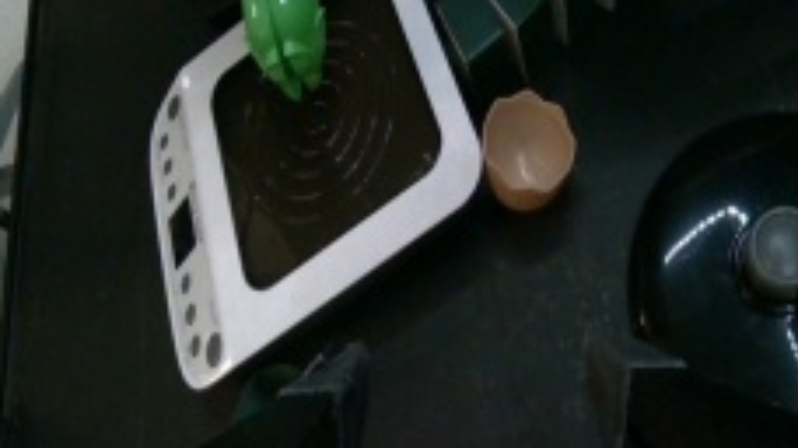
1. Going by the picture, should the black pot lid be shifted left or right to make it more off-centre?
right
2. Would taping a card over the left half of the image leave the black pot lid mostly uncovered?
yes
